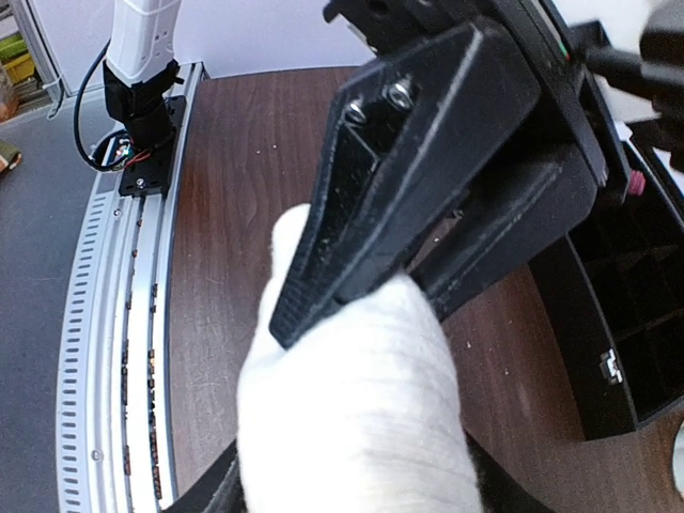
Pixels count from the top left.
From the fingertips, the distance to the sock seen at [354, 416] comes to 1.8 in.
